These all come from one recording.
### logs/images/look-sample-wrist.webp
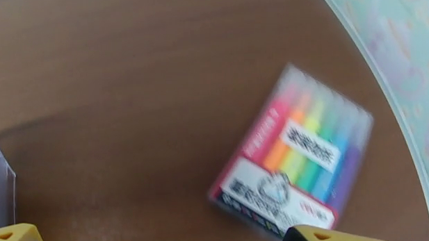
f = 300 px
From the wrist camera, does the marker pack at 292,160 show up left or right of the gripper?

right

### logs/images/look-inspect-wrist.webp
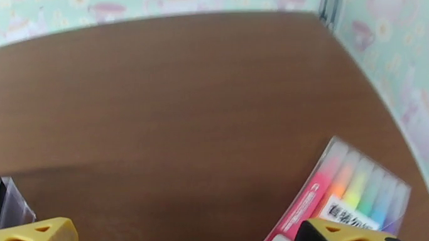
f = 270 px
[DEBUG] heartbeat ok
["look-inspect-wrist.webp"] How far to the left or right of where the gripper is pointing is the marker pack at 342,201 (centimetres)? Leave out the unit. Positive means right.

10.3

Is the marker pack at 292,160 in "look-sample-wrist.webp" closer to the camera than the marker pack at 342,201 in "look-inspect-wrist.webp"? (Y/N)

N

